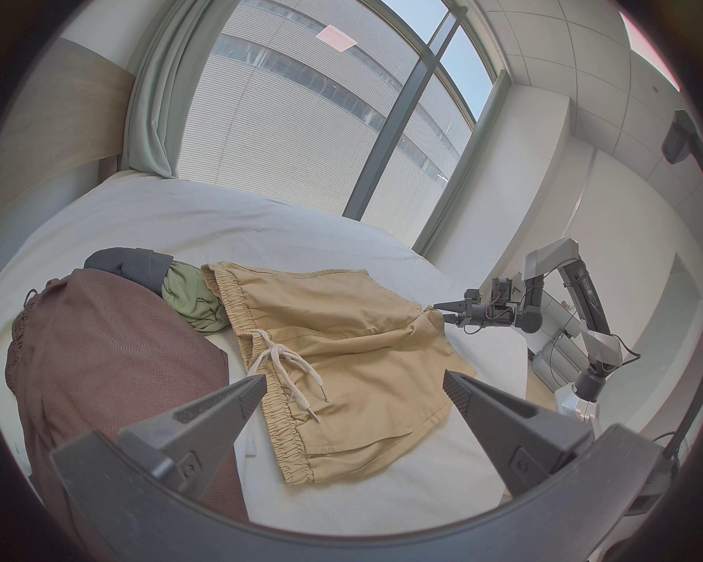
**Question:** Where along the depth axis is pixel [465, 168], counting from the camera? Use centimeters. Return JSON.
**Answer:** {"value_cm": 162.9}

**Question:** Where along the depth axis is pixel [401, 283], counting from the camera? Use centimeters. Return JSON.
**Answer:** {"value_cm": 69.9}

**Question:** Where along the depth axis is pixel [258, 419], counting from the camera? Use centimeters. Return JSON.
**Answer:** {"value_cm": 16.4}

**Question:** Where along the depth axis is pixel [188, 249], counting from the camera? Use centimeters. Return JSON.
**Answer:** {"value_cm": 31.7}

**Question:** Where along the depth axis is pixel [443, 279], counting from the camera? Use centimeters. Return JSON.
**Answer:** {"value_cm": 108.8}

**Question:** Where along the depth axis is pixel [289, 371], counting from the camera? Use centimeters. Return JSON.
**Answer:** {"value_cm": 21.6}

